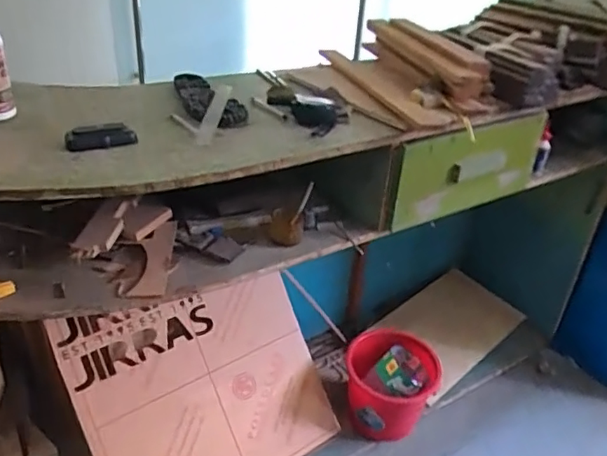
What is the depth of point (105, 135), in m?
0.90
